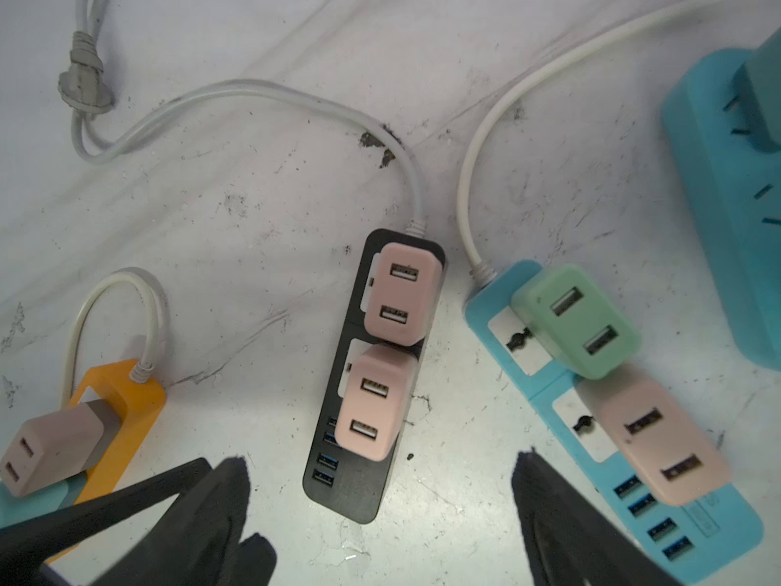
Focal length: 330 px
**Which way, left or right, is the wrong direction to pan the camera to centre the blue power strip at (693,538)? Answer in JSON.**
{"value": "left"}

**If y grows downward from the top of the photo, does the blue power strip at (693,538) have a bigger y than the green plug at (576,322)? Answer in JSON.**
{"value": "yes"}

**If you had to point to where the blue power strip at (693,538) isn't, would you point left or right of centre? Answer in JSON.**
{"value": "left"}

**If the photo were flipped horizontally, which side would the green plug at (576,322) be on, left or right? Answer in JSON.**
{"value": "left"}

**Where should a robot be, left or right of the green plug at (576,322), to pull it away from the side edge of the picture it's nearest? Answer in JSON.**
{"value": "left"}

